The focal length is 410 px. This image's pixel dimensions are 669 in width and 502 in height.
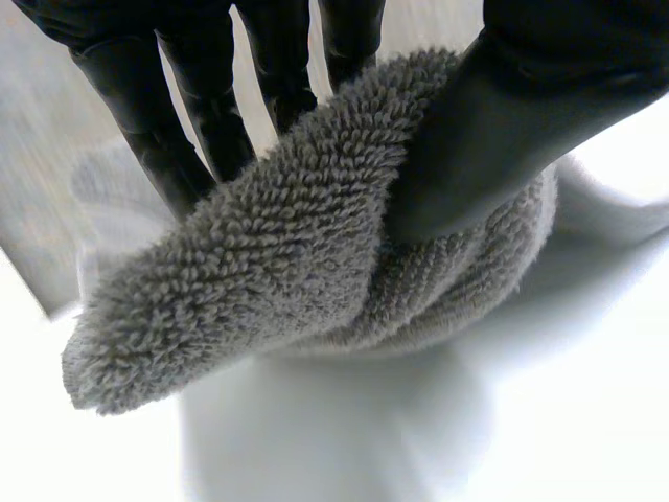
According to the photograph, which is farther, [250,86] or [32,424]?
[250,86]

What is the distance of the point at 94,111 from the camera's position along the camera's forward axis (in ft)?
1.969

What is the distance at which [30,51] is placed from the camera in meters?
0.559

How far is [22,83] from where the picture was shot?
1.863ft

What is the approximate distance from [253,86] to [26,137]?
337mm

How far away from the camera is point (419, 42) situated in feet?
2.257

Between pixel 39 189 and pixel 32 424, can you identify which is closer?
pixel 32 424

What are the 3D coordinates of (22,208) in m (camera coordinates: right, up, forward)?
(-0.476, 0.070, 0.618)

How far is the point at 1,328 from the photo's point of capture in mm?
551

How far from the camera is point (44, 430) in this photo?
0.394 m

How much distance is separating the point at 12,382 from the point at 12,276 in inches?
7.55

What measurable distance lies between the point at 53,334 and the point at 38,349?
0.128 feet

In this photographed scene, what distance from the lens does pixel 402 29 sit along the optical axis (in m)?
0.674

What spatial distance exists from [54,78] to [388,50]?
50.4 cm

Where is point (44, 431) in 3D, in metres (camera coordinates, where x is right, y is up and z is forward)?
(-0.281, -0.171, 0.392)

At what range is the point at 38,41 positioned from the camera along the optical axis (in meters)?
0.557

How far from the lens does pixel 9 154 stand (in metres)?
0.591

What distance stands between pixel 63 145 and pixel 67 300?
25.2 cm

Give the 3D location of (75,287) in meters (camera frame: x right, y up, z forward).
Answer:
(-0.430, -0.054, 0.675)

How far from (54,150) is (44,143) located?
0.049 ft
